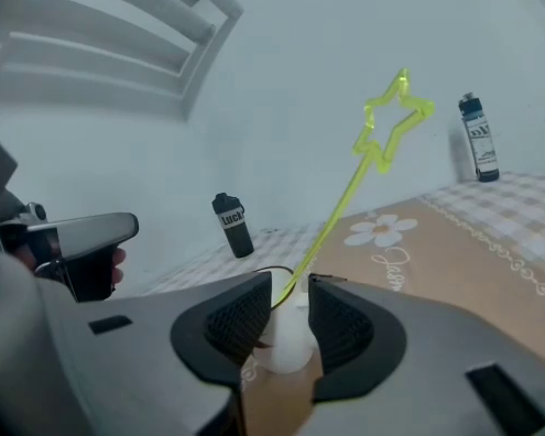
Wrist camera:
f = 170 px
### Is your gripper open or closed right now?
Partly open

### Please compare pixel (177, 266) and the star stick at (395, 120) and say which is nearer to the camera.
the star stick at (395, 120)

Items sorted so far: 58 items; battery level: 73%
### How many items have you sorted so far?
58 items

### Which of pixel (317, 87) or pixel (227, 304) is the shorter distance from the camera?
pixel (227, 304)

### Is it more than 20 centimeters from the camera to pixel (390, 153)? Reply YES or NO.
YES

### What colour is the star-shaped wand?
Yellow-green

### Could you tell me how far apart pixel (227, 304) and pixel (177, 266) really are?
~70.5 centimeters

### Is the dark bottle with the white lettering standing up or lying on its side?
The dark bottle is standing upright.

